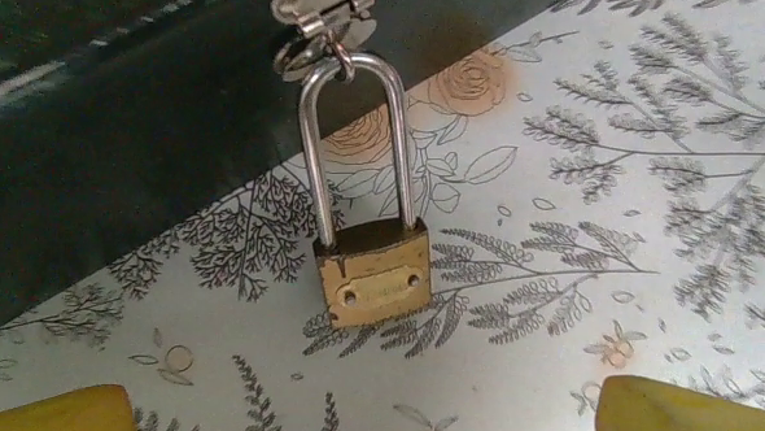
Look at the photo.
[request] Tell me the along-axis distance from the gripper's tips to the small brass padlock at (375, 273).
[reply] Something like 4.2 cm.
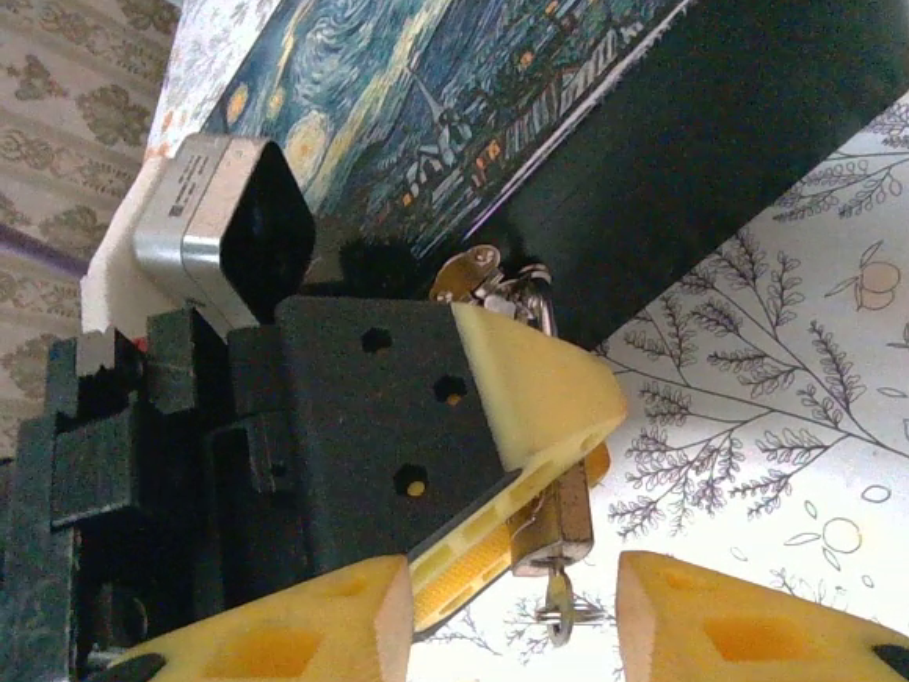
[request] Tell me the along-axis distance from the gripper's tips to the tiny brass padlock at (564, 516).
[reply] Something like 2.4 cm.
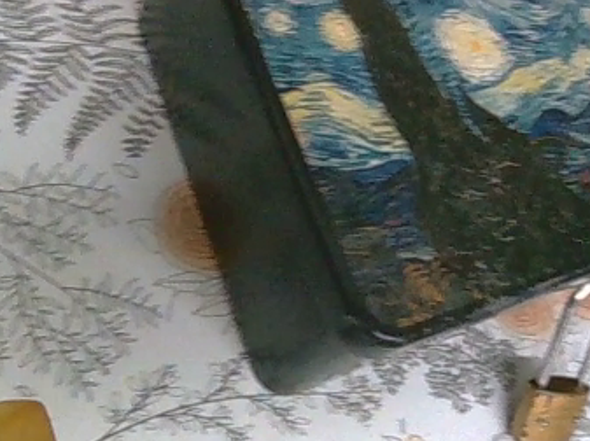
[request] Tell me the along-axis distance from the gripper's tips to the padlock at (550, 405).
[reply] Something like 13.6 cm.
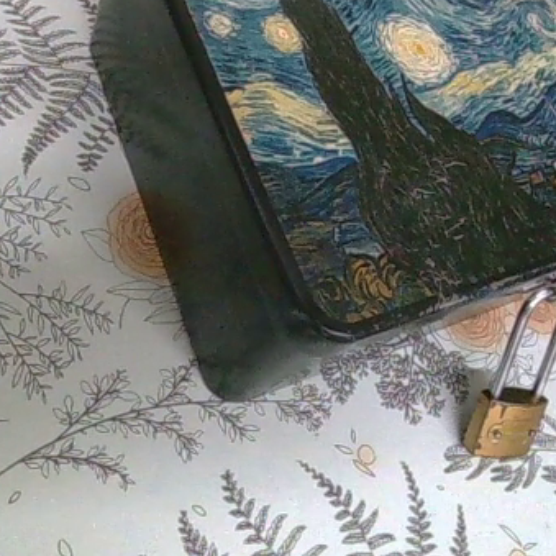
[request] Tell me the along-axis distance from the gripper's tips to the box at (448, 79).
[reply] Something like 15.7 cm.
